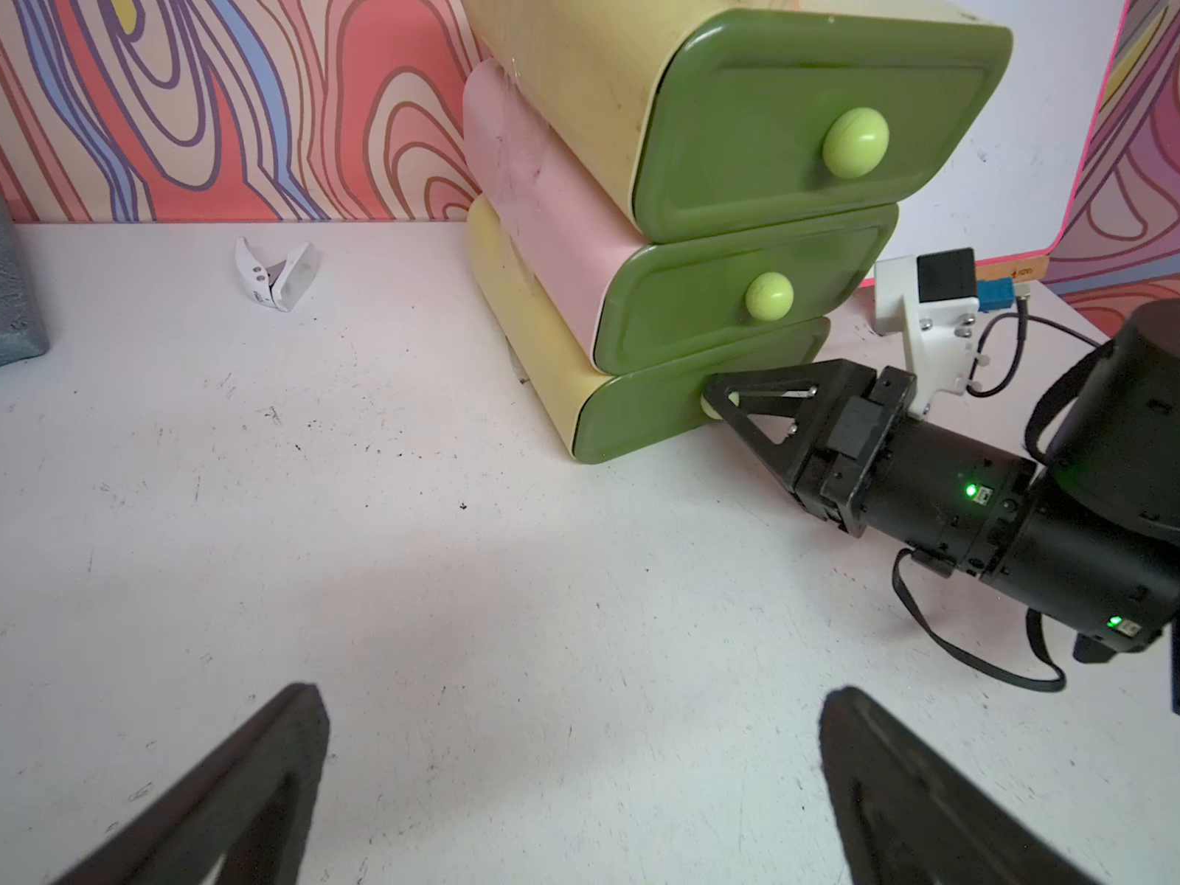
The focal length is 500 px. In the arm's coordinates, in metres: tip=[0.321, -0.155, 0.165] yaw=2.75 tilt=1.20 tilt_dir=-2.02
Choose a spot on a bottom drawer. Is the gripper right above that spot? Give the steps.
Bottom drawer: pixel (613, 413)
Spot straight below the gripper: (528, 818)
Offset right in the image ≈ 0.033 m
Offset up in the image ≈ 0.173 m
Image right, in the arm's axes = (cos(yaw), sin(yaw)) = (cos(2.75), sin(2.75)) = (-0.924, 0.382)
Image up, in the arm's axes = (-sin(yaw), cos(yaw)) = (-0.382, -0.924)
Move = offset right × image right + offset up × image up = 0.033 × (-0.924, 0.382) + 0.173 × (-0.382, -0.924) = (-0.097, -0.147) m
New position = tip + move = (0.321, -0.155) + (-0.097, -0.147) = (0.224, -0.302) m
Length of the move = √((-0.097)² + (-0.147)²) = 0.176 m
Lined up (within 0.02 m)? 0.176 ≥ 0.02, so no
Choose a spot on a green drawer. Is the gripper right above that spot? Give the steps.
Green drawer: pixel (672, 308)
Spot straight below the gripper: (528, 818)
Offset right in the image ≈ 0.049 m
Offset up in the image ≈ 0.178 m
Image right, in the arm's axes = (cos(yaw), sin(yaw)) = (cos(2.75), sin(2.75)) = (-0.924, 0.382)
Image up, in the arm's axes = (-sin(yaw), cos(yaw)) = (-0.382, -0.924)
Move = offset right × image right + offset up × image up = 0.049 × (-0.924, 0.382) + 0.178 × (-0.382, -0.924) = (-0.113, -0.146) m
New position = tip + move = (0.321, -0.155) + (-0.113, -0.146) = (0.208, -0.301) m
Length of the move = √((-0.113)² + (-0.146)²) = 0.185 m
Lined up (within 0.02 m)? 0.185 ≥ 0.02, so no
